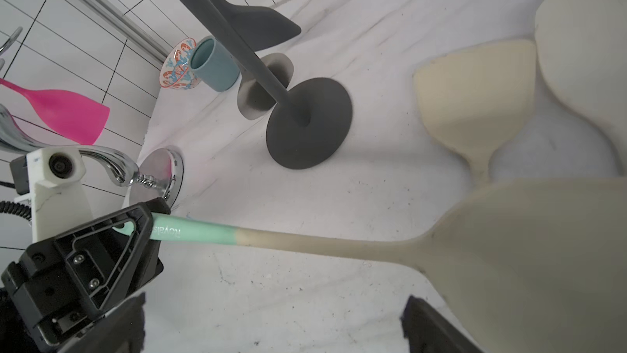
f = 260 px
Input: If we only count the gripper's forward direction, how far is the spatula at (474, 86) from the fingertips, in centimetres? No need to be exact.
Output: I'd say 19 centimetres.
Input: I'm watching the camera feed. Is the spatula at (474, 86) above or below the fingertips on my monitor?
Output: The spatula at (474, 86) appears above the fingertips in the photo.
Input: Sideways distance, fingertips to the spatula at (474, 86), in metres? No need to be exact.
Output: 0.19 metres to the right to line up with the spatula at (474, 86).
